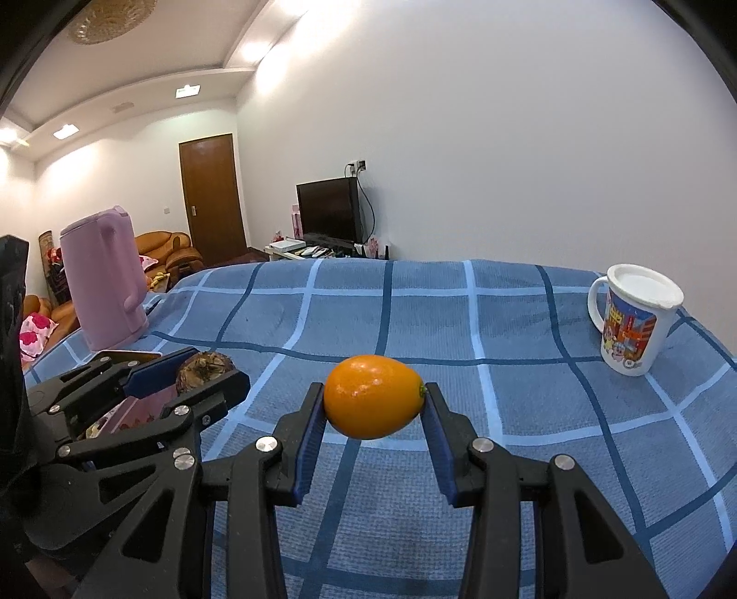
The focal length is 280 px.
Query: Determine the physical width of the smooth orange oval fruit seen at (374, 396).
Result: 3.9cm.
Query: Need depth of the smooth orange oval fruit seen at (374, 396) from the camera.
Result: 9.9cm.
